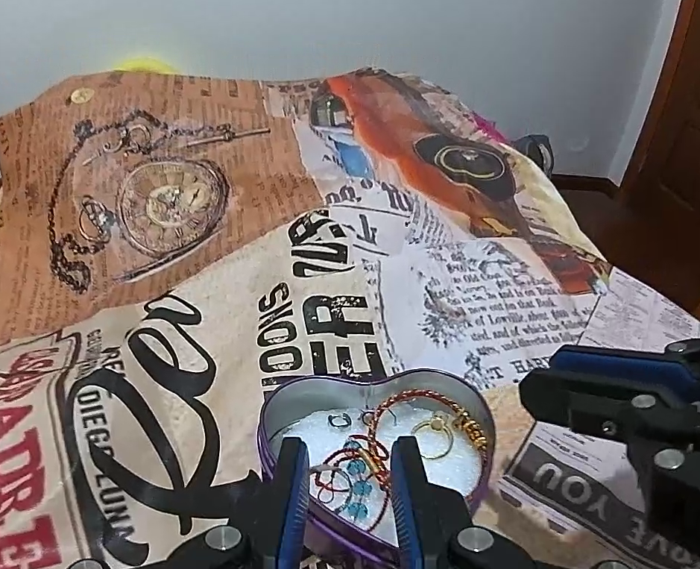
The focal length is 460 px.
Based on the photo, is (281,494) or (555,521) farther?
(555,521)

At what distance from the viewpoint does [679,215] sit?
5.354 ft

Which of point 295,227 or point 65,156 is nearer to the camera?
point 295,227

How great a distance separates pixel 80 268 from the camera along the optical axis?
409mm

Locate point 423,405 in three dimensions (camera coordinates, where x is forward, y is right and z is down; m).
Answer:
(0.203, 0.034, 0.055)

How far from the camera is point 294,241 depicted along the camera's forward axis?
1.206 feet

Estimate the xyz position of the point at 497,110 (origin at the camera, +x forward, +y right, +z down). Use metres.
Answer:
(1.620, 0.563, -0.683)

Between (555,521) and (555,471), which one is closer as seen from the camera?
(555,521)

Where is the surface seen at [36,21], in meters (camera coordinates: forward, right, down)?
(0.896, -0.863, -0.767)

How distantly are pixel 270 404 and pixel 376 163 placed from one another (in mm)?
458

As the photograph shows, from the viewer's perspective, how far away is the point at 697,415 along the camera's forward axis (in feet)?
0.279

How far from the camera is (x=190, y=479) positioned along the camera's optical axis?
0.195 m

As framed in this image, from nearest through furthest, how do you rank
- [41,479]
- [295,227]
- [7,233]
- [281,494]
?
[281,494]
[41,479]
[295,227]
[7,233]

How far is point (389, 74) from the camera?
2.458 ft

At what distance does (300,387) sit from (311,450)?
0.099 ft

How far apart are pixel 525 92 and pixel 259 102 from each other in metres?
1.309

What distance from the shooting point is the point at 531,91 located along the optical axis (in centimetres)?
159.4

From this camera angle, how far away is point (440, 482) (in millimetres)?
170

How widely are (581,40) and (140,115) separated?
1.729 metres

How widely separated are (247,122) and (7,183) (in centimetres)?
32.5

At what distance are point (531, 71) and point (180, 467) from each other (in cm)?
180.1

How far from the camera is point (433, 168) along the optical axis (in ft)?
2.086

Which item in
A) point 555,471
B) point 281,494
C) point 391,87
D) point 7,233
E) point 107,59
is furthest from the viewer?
point 107,59
